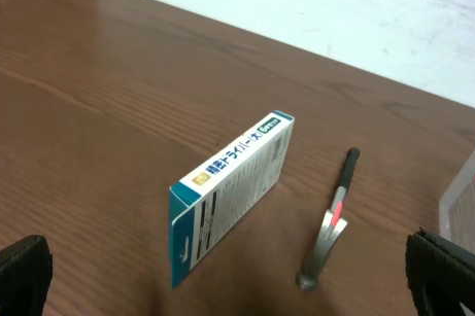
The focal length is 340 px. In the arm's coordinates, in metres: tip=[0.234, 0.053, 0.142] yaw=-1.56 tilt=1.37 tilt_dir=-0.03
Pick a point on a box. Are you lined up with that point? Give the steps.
Box: at (225, 185)
Going straight down, the gripper lands: below the picture
Error right in the picture ~ 0.008 m
Error up in the picture ~ 0.103 m
Picture right, in the arm's axes = (cos(yaw), sin(yaw)) = (cos(-1.56), sin(-1.56)) = (0.011, -1.000)
Picture up, in the arm's axes = (-sin(yaw), cos(yaw)) = (1.000, 0.011)
Move = error right * picture right + error up * picture up = 0.008 * (0.011, -1.000) + 0.103 * (1.000, 0.011) = (0.103, -0.007) m
New position = tip + move = (0.234, 0.053) + (0.103, -0.007) = (0.337, 0.046) m
Distance to move = sqrt(0.103**2 + (-0.007)**2) = 0.103 m
Lined up (within 0.02 m)? 0.103 >= 0.02, so no
